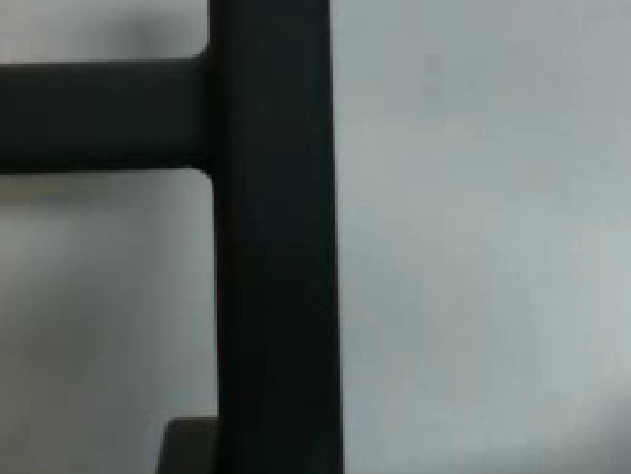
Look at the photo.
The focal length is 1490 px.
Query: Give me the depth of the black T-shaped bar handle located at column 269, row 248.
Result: 16.0 centimetres or so.
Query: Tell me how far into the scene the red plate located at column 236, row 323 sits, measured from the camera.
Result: There isn't a red plate in this view.
